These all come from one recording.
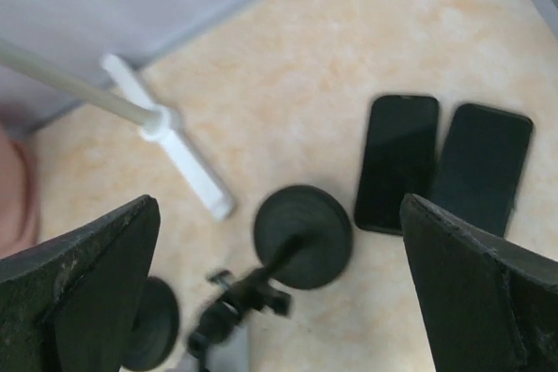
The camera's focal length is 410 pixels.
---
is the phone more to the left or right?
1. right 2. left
1
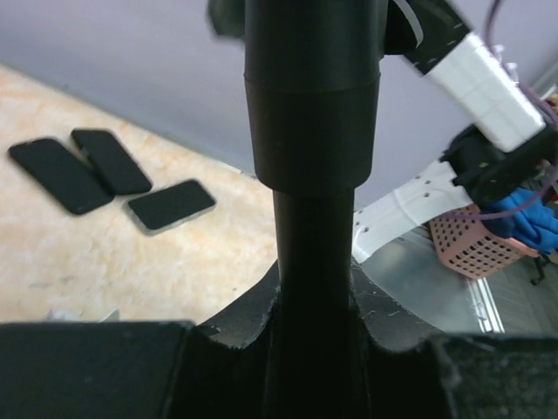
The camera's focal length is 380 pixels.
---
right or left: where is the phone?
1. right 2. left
2
